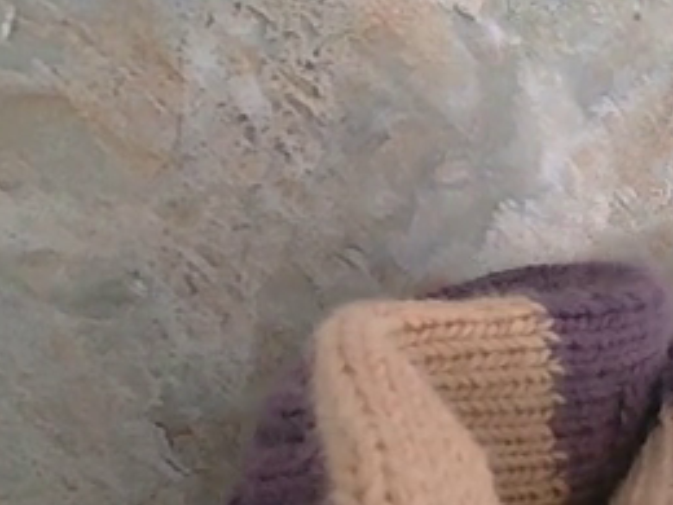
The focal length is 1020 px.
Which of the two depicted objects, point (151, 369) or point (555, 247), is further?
point (555, 247)

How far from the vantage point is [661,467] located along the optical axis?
0.264ft

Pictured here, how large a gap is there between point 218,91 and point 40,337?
0.030 m

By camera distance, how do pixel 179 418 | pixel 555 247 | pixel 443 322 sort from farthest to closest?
pixel 555 247
pixel 179 418
pixel 443 322

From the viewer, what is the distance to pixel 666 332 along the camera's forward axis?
0.088m

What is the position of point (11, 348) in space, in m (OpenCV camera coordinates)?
(-0.030, 0.009, 0.096)

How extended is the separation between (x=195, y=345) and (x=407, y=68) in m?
0.038

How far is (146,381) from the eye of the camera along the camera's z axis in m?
0.101

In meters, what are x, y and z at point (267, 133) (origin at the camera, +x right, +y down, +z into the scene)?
(-0.007, -0.012, 0.106)

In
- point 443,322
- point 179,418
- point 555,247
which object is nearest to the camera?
point 443,322

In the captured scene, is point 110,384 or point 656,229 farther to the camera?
point 656,229

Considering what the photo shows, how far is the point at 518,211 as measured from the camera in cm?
12.1

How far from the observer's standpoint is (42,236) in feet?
0.316

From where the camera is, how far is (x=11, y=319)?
9.5 cm

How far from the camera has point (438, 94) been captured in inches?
4.52

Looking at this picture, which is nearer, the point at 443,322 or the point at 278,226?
the point at 443,322

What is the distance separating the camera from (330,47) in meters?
0.109

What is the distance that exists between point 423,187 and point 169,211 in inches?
1.15

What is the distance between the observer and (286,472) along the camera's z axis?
8.1 cm

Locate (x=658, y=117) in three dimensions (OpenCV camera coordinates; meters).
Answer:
(0.042, -0.017, 0.130)

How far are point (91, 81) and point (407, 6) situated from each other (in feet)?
0.116

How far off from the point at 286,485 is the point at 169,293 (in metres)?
0.028
